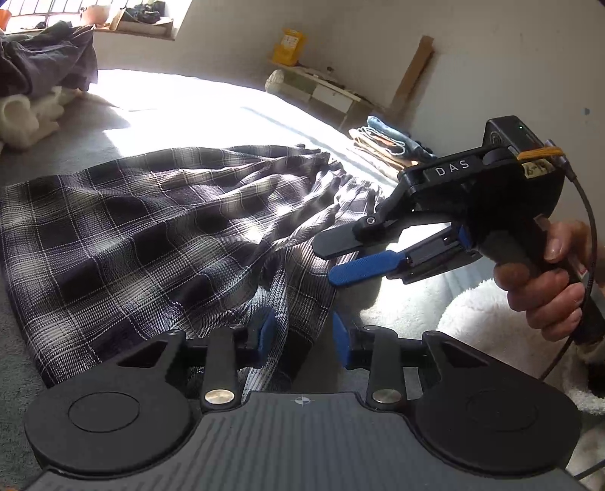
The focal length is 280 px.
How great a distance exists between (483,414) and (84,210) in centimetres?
25.9

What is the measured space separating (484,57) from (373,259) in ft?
6.607

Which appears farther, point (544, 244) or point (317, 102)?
point (317, 102)

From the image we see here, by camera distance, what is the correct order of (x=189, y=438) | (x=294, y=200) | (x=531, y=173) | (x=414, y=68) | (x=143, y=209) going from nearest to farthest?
(x=189, y=438) → (x=531, y=173) → (x=143, y=209) → (x=294, y=200) → (x=414, y=68)

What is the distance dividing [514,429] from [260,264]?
205 millimetres

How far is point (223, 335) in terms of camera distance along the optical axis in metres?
0.096

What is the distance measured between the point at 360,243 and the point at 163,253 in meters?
0.139

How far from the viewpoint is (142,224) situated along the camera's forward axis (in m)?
0.199

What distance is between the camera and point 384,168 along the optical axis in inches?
29.48

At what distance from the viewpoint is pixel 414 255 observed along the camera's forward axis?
0.680 ft

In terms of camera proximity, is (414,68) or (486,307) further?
(414,68)

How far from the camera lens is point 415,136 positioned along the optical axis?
5.620 feet

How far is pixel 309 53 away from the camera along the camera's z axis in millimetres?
1831

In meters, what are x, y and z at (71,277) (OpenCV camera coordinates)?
(-0.147, 0.018, 0.134)

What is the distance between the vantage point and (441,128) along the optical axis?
159.6 centimetres

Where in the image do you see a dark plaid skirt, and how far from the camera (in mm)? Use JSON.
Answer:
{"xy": [151, 227], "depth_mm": 194}

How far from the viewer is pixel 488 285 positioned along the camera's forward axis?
29.0 cm

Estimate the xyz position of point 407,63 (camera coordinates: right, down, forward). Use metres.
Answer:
(0.722, -1.299, 1.579)

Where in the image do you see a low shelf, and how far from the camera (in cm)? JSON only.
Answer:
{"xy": [321, 87], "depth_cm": 155.9}
